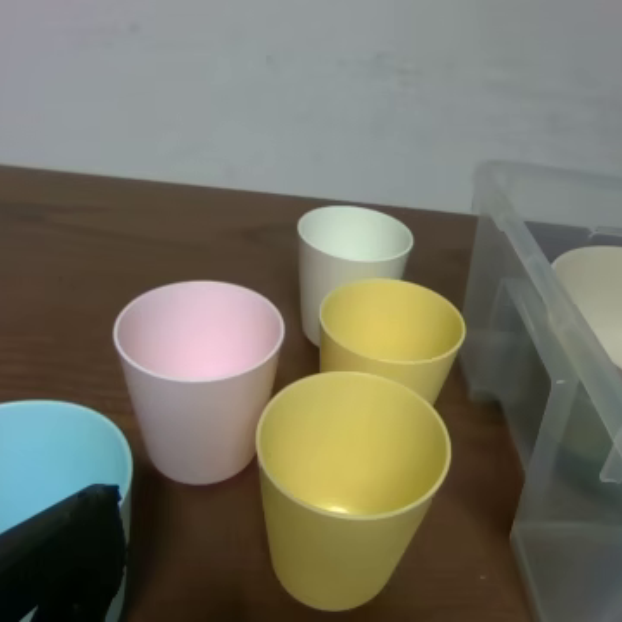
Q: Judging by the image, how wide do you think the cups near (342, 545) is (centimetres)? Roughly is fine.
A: 7
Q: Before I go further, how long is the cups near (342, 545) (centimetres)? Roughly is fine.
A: 10
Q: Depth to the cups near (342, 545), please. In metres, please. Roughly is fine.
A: 0.20
